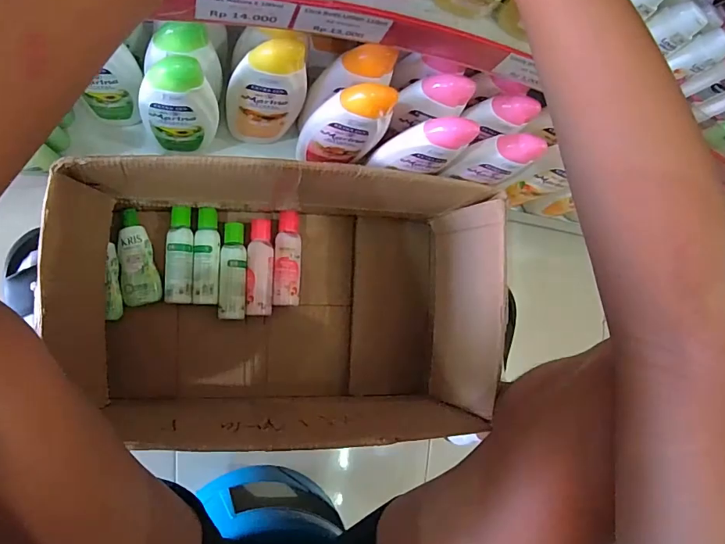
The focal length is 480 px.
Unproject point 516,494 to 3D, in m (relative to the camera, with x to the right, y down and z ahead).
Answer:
(0.104, 0.135, 0.271)

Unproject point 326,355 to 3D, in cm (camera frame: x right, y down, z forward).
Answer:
(-5.1, 12.1, 69.3)

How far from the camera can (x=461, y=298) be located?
2.016 ft

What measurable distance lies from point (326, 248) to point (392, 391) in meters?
0.24

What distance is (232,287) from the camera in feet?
2.06

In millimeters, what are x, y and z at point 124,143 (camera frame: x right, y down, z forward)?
(-287, -169, 532)

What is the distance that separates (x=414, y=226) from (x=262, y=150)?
265 mm

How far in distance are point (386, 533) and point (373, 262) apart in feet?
1.36

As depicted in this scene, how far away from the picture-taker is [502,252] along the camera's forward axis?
22.07 inches

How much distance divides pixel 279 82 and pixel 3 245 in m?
0.47

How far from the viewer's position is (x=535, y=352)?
30.46 inches

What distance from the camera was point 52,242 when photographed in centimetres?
40.8

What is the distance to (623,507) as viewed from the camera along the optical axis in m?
0.19

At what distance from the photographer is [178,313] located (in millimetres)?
626

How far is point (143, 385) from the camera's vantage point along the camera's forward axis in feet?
1.97

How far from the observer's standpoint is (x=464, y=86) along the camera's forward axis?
0.45m
